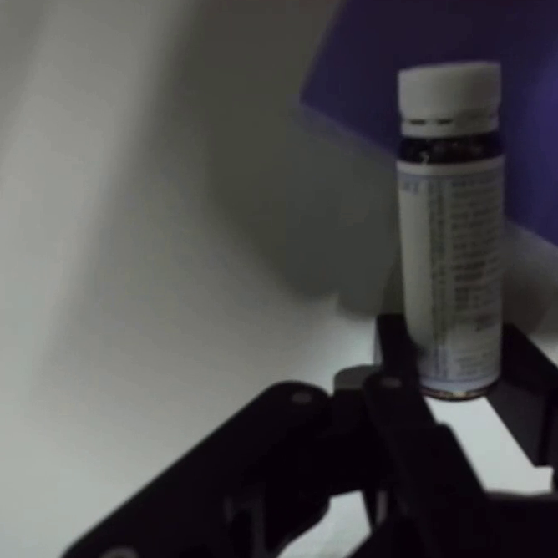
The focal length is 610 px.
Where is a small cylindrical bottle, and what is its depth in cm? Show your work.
Position in the image: (452, 262)
Endpoints: (450, 63), (450, 399)
Size in pixels = 399 - 63 = 336 px
Physical size ≈ 7.8 cm
Depth = focal length × physical size / size in pixels = 610 × 7.8 / 336 = 14.2 cm
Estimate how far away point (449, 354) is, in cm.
14.8
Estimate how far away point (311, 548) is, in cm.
20.0
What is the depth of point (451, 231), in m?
0.138
